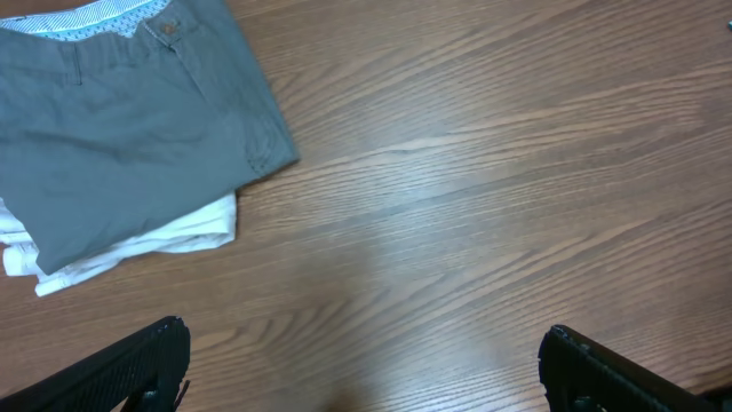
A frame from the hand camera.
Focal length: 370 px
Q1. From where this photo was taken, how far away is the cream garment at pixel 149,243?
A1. 0.403 m

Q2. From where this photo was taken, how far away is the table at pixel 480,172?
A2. 0.450 m

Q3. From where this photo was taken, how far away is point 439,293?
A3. 0.437 m

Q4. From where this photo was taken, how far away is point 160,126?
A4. 0.395 m

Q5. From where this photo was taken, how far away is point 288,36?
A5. 0.469 m

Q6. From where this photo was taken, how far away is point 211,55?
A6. 0.413 m

